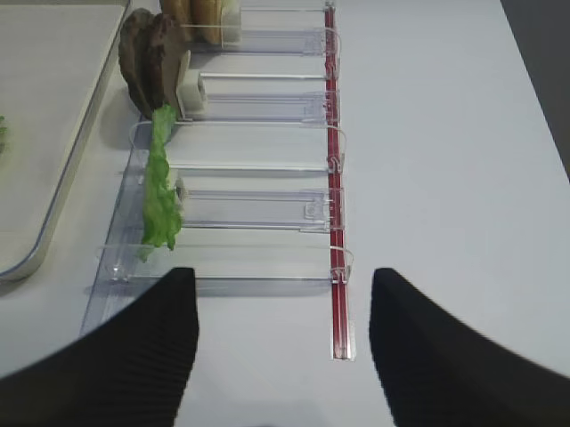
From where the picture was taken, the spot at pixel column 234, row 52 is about 46.9 cm away.
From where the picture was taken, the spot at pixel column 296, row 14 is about 50.1 cm away.
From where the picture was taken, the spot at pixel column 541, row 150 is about 39.6 cm away.
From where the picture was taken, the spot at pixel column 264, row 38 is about 48.0 cm away.
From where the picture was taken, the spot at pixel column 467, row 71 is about 45.0 cm away.
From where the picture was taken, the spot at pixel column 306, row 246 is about 34.5 cm away.
